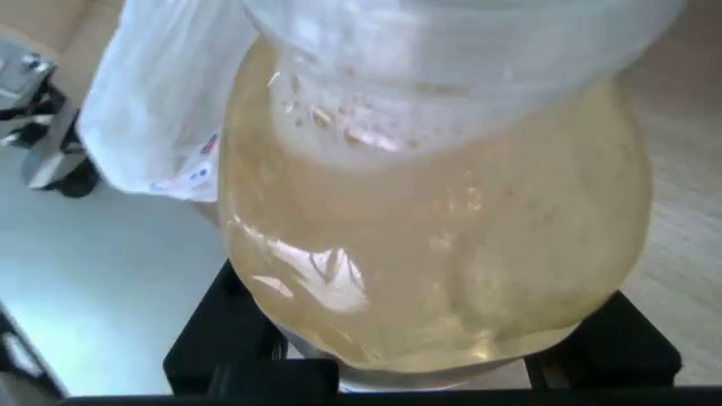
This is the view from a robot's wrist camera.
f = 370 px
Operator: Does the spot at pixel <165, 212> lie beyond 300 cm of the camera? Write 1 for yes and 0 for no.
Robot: 0
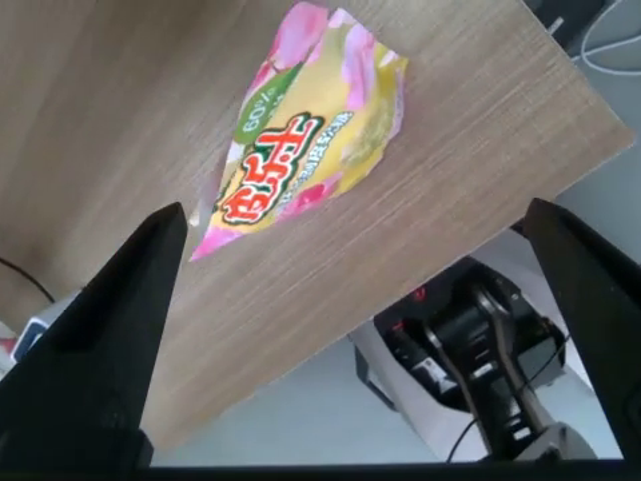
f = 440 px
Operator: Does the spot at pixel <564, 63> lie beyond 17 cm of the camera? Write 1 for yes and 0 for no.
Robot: 1
